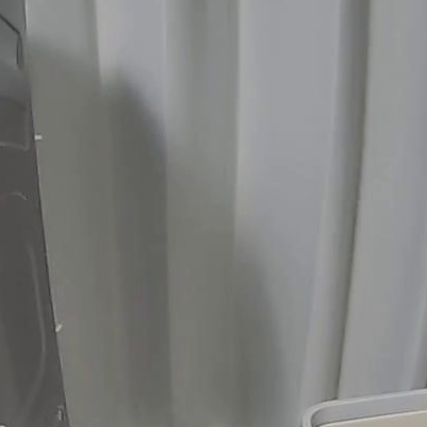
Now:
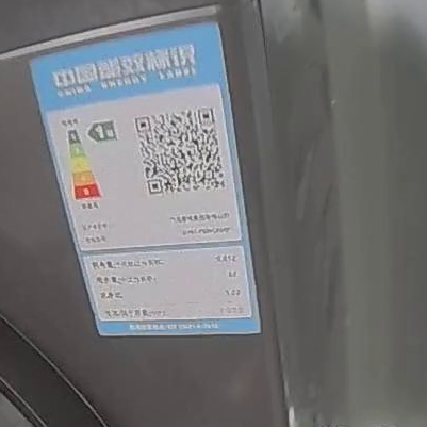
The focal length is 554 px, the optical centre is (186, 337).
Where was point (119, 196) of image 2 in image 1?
out of view
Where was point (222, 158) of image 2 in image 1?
out of view
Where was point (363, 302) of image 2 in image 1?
[94, 323]
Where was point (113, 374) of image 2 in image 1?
out of view
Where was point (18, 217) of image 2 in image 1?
out of view
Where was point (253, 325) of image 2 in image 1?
out of view
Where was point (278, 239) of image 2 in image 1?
out of view
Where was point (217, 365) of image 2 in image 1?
out of view
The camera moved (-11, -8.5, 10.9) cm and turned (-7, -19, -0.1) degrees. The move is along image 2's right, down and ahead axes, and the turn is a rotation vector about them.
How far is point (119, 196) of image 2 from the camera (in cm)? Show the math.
Same point in image 1: out of view, so can't triangulate
Depth by eye ≈ 18.9 cm
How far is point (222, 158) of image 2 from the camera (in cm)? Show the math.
Same point in image 1: out of view, so can't triangulate
Depth by eye ≈ 17.3 cm
